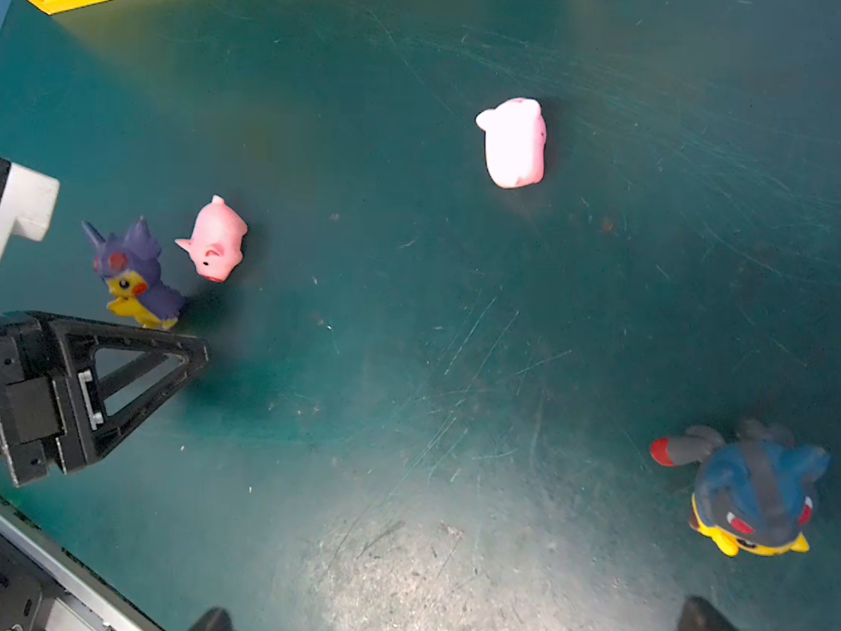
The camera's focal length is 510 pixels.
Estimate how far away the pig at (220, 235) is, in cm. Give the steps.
Physical size ≈ 4.0 cm
Edge pixels: (196, 264), (238, 215)
Apparent size = √((238 − 196)² + (264 − 215)²) = 65 px
Distance from the camera = focal length × physical size / apparent size = 510 × 4.0 / 65 = 31.4 cm
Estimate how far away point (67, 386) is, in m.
0.257
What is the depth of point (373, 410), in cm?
29.2
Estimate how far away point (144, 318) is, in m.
0.336
